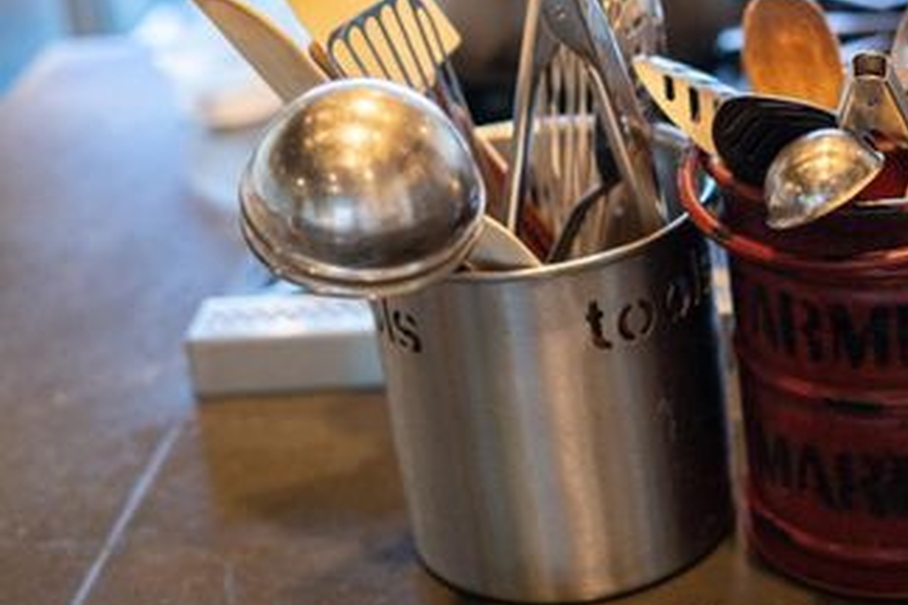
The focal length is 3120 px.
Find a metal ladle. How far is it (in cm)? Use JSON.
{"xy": [368, 194], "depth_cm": 120.4}
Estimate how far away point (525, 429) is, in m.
1.413
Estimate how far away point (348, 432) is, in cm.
165.1
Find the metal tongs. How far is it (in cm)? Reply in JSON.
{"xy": [578, 119], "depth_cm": 150.5}
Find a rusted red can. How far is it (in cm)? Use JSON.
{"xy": [906, 385], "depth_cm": 138.5}
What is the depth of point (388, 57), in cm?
141.6
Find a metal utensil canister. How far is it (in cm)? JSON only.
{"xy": [561, 421], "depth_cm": 141.2}
